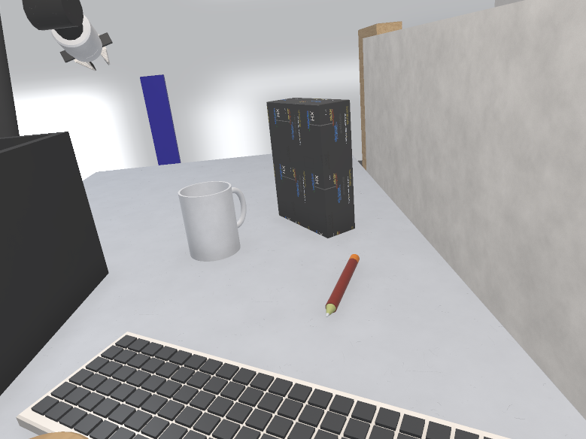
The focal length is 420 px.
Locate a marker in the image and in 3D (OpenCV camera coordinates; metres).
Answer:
[341, 285], at (0.061, 0.083, 0.524)

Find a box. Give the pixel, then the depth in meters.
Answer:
[313, 163], 0.668 meters

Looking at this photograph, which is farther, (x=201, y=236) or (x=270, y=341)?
(x=201, y=236)

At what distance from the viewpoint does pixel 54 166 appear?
0.530 meters

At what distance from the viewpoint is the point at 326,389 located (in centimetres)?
36.2

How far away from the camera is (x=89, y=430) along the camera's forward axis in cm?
34.0

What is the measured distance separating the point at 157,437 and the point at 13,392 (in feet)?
0.630

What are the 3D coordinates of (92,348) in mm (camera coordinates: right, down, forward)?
(-228, 146, 471)

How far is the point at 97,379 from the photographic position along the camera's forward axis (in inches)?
15.57

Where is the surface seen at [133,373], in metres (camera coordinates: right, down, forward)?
(-0.155, 0.149, 0.403)

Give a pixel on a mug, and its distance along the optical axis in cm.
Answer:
(211, 219), 63.0 cm

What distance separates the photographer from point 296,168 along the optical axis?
2.350 feet

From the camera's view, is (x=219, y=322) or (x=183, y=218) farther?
(x=183, y=218)

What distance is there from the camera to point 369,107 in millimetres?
1268

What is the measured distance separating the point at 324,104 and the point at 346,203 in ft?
0.552

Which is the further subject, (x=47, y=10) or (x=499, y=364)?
(x=47, y=10)

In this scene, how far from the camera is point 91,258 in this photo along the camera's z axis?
600 mm

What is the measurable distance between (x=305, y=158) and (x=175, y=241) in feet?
0.905

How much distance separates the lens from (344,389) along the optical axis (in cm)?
37.9

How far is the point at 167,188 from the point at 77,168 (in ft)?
1.644
